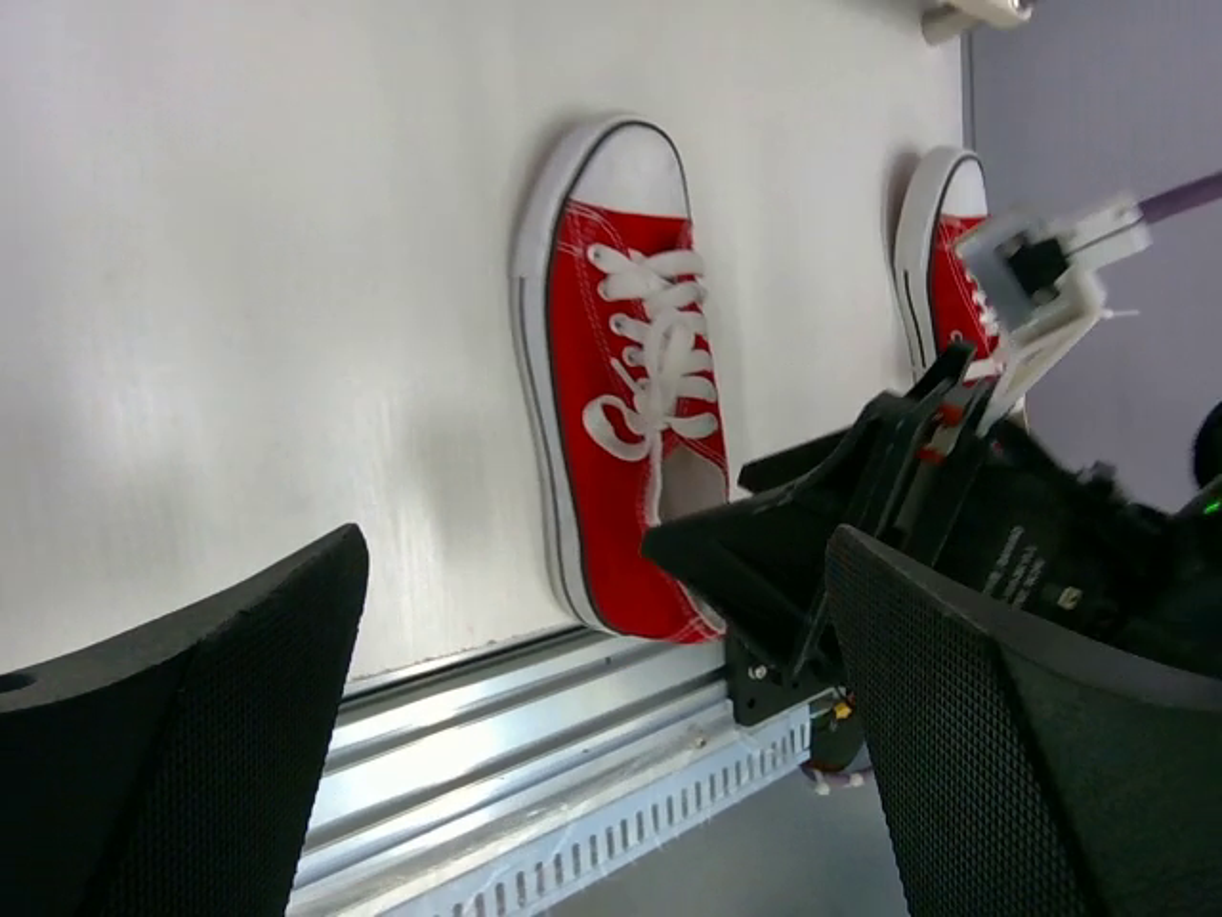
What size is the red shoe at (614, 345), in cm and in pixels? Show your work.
True size ≈ 23.8 cm
Opposite edges: (587, 127), (651, 637)
Size in the image = sqrt((651 - 587)^2 + (637 - 127)^2) = 514 px
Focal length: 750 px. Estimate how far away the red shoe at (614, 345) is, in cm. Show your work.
Depth = focal length * true size / size in the image = 750 * 23.8 / 514 = 34.7 cm
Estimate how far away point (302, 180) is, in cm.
29.3
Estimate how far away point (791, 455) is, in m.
0.358
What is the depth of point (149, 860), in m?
0.079
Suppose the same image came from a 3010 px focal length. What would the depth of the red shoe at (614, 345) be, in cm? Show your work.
Depth = focal length * true size / size in the image = 3010 * 23.8 / 514 = 139.4 cm
